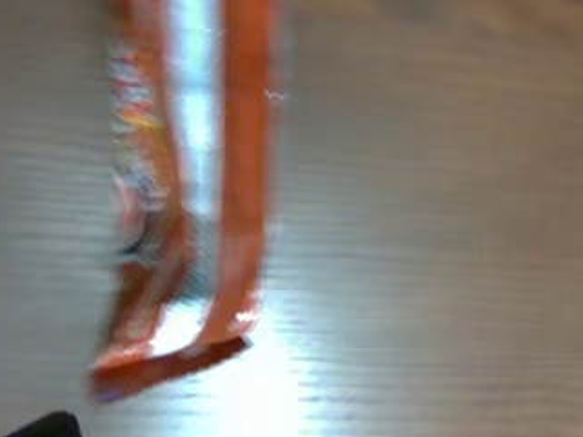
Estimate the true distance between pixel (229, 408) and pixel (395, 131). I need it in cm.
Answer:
12.1 centimeters.
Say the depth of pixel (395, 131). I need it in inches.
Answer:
7.6 inches.
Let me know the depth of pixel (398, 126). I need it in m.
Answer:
0.193 meters.
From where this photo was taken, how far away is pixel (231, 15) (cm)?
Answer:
14.8 centimeters.
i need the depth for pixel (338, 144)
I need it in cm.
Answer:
19.3 centimeters.
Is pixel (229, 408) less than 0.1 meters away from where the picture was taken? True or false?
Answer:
False.
